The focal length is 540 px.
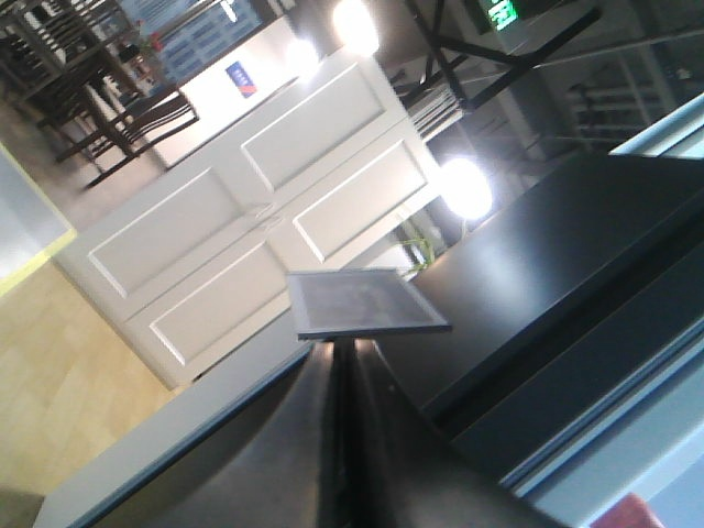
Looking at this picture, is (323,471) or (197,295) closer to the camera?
(323,471)

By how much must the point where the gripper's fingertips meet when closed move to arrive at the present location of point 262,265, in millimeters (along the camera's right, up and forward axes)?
(-344, -81, 2314)

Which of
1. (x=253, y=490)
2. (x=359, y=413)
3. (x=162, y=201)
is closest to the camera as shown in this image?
(x=253, y=490)

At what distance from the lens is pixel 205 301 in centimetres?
251.0

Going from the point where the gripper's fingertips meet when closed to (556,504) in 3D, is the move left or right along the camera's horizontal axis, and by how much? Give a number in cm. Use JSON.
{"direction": "right", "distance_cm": 26.6}

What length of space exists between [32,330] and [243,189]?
970 mm

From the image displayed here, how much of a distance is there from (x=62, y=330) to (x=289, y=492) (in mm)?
2418

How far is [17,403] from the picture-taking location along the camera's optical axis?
1.67 metres

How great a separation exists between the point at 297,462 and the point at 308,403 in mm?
17

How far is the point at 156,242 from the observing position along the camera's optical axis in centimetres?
259.9

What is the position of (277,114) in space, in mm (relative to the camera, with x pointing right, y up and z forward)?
(-279, 573, 2472)

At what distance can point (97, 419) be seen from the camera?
1.96m

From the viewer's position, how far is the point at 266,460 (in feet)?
0.23

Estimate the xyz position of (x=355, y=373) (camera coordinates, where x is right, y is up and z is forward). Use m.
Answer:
(0.003, -0.024, 0.099)

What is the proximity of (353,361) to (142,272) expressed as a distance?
2.74 meters

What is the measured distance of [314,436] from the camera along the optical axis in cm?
7.7

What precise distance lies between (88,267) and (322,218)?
114.5 centimetres

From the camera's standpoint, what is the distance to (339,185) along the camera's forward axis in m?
2.67

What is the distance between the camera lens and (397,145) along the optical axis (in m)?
2.62

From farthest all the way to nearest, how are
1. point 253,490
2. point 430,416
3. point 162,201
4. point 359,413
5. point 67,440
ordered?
1. point 162,201
2. point 67,440
3. point 430,416
4. point 359,413
5. point 253,490

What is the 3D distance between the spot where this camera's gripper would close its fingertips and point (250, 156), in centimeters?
234.1

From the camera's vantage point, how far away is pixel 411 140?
2703 mm

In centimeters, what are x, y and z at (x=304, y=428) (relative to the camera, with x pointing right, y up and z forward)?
(-0.5, -2.7, 7.9)

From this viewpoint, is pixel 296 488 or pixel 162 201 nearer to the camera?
pixel 296 488

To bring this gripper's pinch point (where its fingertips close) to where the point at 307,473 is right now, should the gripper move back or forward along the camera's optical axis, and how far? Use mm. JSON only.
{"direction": "back", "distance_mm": 54}
